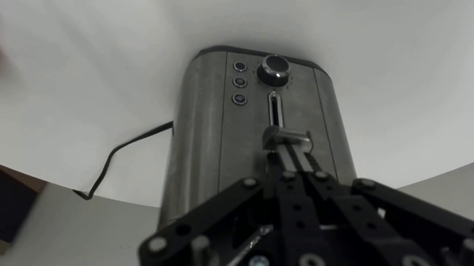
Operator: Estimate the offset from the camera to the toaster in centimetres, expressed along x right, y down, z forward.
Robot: -2.9, -0.8, 19.8
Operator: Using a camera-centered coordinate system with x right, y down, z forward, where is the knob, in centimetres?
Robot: 3.0, -5.2, 22.1
